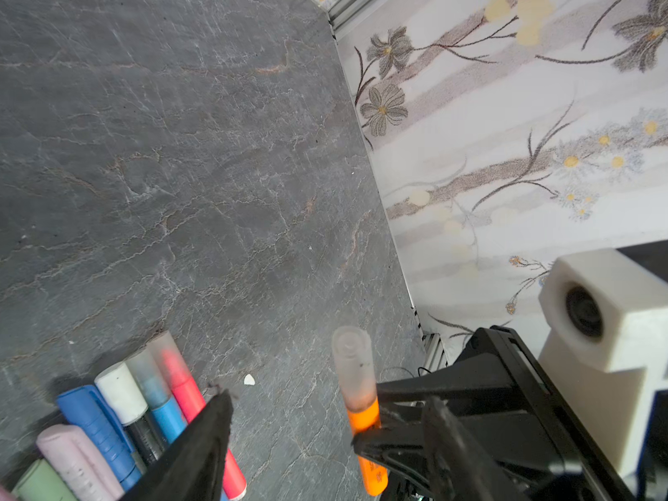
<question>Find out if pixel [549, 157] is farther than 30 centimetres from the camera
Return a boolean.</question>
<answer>true</answer>
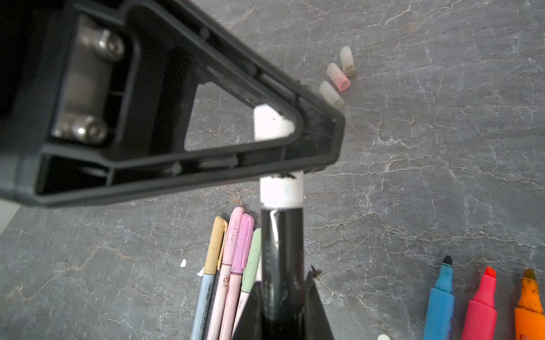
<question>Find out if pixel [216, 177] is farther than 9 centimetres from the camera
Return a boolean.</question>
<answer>false</answer>
